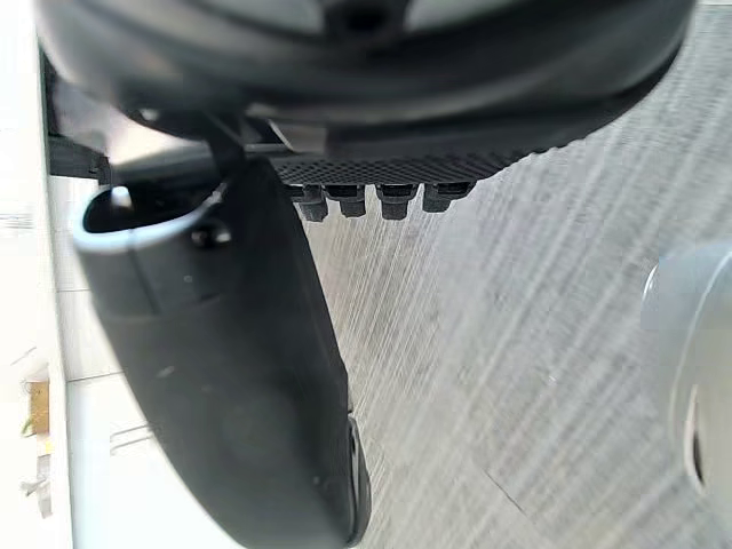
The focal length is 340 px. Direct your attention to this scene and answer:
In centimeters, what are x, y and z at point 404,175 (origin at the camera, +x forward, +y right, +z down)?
(8.2, 0.8, -2.5)

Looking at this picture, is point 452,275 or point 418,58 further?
point 452,275

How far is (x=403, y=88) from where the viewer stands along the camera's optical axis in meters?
0.050

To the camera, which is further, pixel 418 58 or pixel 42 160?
pixel 42 160

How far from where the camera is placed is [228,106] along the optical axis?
0.051 metres

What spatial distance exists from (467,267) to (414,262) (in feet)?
0.524

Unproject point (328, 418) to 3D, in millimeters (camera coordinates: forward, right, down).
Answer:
(63, -8, 25)

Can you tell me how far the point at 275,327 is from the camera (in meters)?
0.053

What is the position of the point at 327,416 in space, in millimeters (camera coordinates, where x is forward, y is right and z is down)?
(63, -8, 25)

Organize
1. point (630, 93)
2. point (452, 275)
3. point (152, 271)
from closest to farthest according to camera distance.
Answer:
1. point (152, 271)
2. point (630, 93)
3. point (452, 275)

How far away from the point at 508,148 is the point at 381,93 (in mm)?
29

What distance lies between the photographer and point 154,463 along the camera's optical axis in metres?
1.176

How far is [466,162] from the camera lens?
74mm

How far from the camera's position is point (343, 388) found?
7.0cm

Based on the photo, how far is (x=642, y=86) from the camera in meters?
0.066

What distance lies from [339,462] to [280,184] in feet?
0.175

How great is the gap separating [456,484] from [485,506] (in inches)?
3.03

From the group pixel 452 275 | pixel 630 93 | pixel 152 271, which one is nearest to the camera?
pixel 152 271

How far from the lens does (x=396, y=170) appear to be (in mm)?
79

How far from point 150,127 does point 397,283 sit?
0.898 metres

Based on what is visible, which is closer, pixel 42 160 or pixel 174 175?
pixel 174 175

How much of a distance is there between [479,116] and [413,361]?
89.8cm

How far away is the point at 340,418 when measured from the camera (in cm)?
6.6
